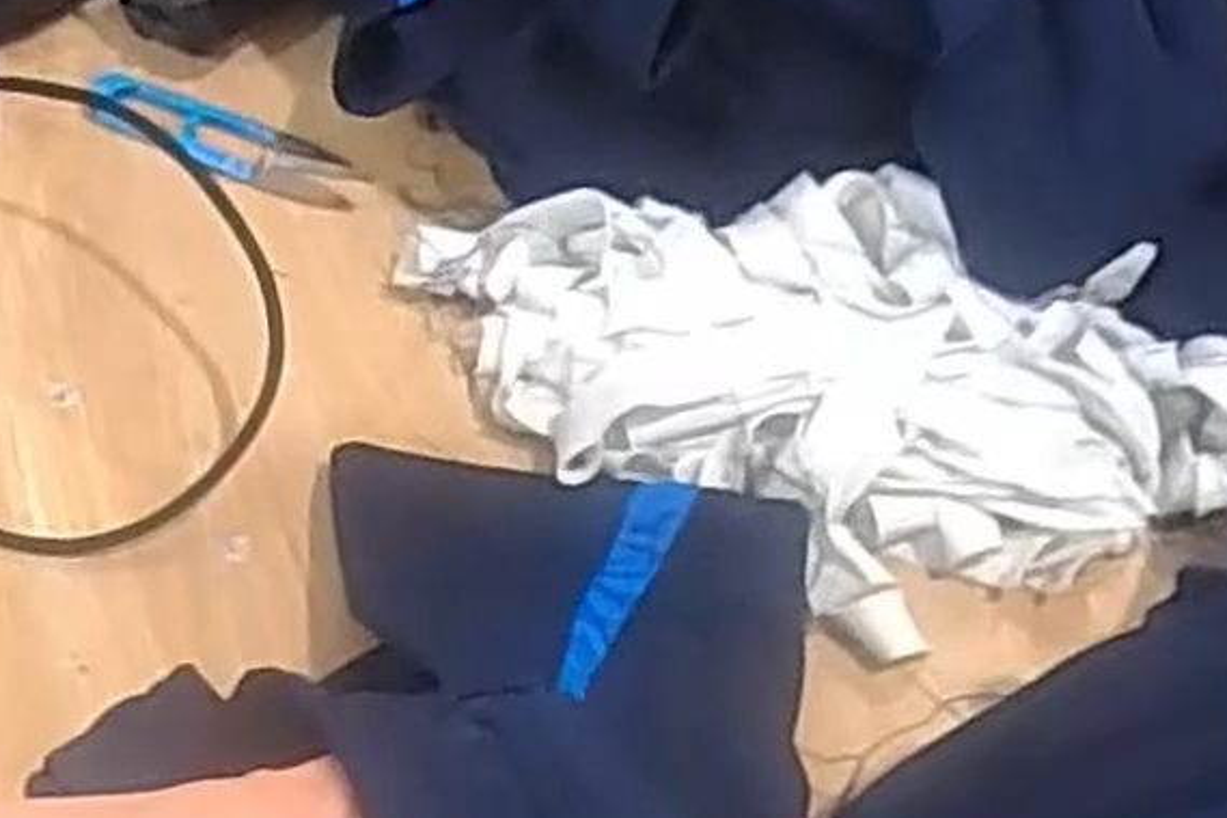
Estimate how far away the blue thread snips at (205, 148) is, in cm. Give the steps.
Edges: (84, 85), (355, 199)
True span: about 11.9 cm
Span in the image = sqrt((355 - 84)^2 + (199 - 85)^2) = 294 px
Focal length: about 1630 px
Depth = focal length * true span / span in the image = 1630 * 11.9 / 294 = 66.0 cm
